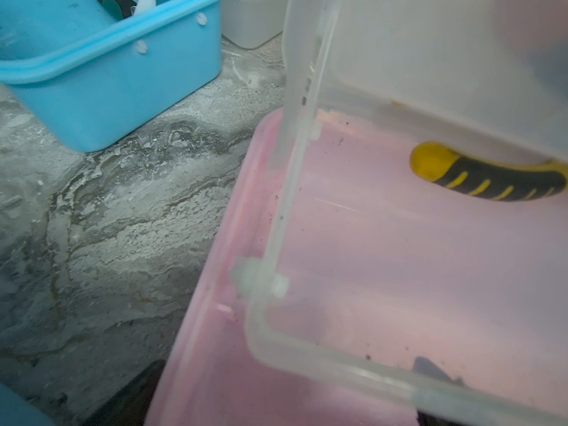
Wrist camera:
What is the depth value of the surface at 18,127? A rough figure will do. About 18 centimetres.
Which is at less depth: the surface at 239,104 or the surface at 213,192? The surface at 213,192.
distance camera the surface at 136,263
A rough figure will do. About 16 centimetres.
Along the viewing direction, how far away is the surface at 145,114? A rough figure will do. About 19 centimetres.
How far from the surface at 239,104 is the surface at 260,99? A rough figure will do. About 2 centimetres.
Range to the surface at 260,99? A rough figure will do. About 22 centimetres.
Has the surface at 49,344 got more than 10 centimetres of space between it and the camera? Yep.
